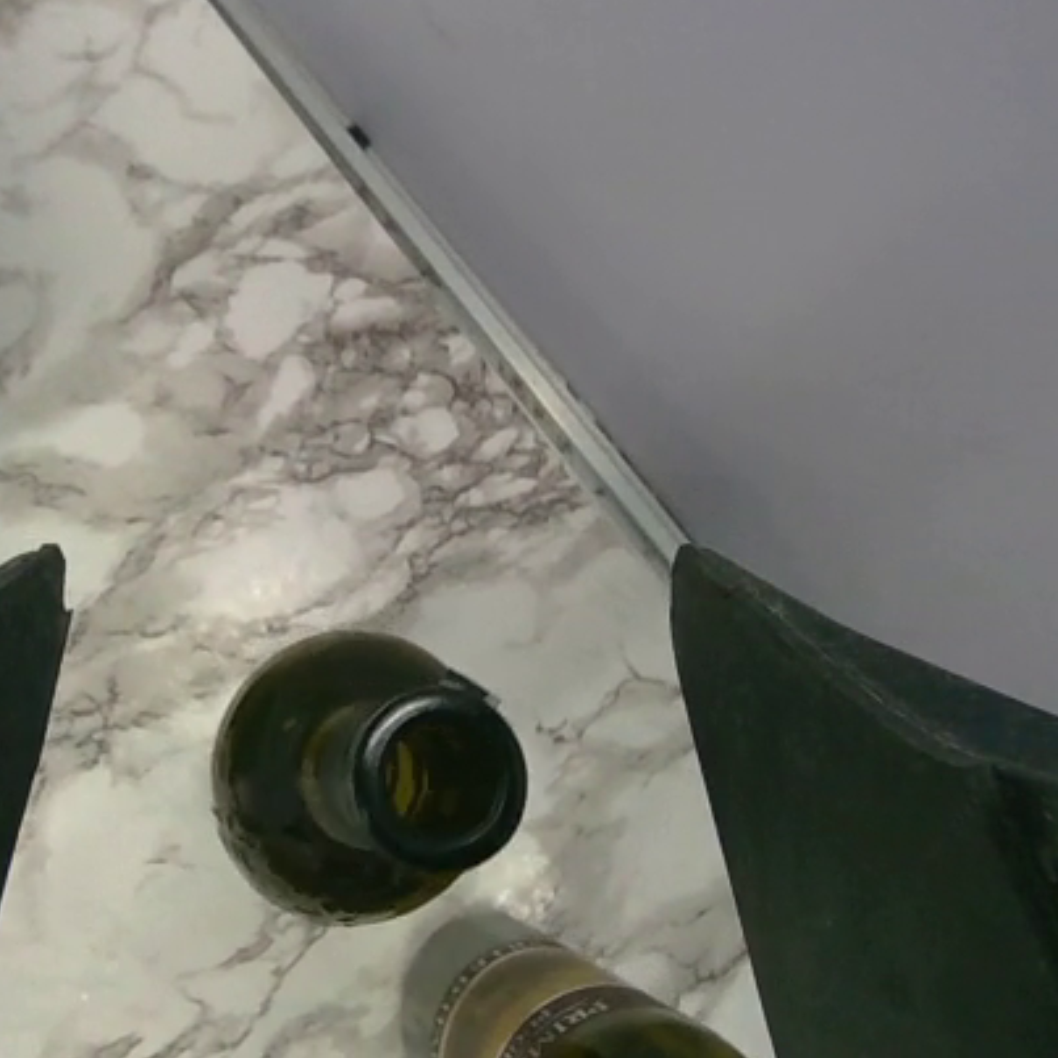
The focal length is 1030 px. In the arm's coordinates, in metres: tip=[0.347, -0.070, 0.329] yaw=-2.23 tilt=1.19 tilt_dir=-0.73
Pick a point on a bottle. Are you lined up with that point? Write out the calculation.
Bottle: at (371, 767)
Spot straight below the gripper: (309, 662)
Gap right in the picture ≈ 0.004 m
Gap up in the picture ≈ -0.026 m
Picture right, in the arm's axes = (cos(yaw), sin(yaw)) = (cos(-2.23), sin(-2.23)) = (-0.612, -0.790)
Picture up, in the arm's axes = (-sin(yaw), cos(yaw)) = (0.790, -0.612)
Move = gap right · picture right + gap up · picture up = 0.004 · (-0.612, -0.790) + (-0.026) · (0.790, -0.612) = (-0.023, 0.013) m
Goal = tip + move = (0.347, -0.070) + (-0.023, 0.013) = (0.324, -0.057) m
Distance to move = √((-0.023)² + 0.013²) = 0.026 m
Lined up (within 0.02 m)? 0.026 ≥ 0.02, so no
